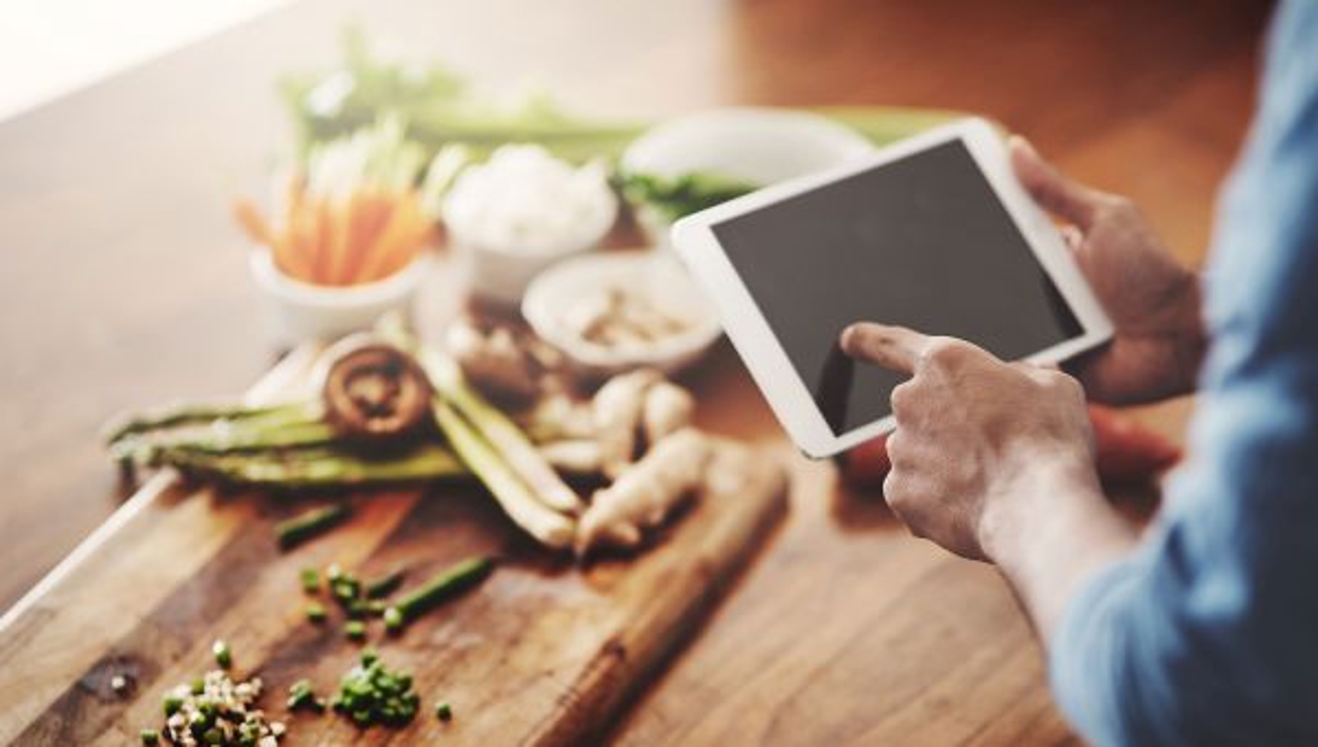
Let me know whether the asparagus spear @ (321, 466) is farther from the camera than 30 inches.
1: No 2: Yes
2
Let me know whether the tablet @ (884, 269) is farther from the camera than 20 inches.
1: No 2: Yes
2
Let me know whether the ginger root @ (644, 493) is farther from the camera than 22 inches.
1: No 2: Yes
2
Let me know whether the white ceramic bowl @ (739, 150) is farther from the camera than 40 inches.
1: No 2: Yes
2
Let me know whether the shiitake mushroom @ (374, 389) is farther from the camera than 90 inches.
1: Yes 2: No
2
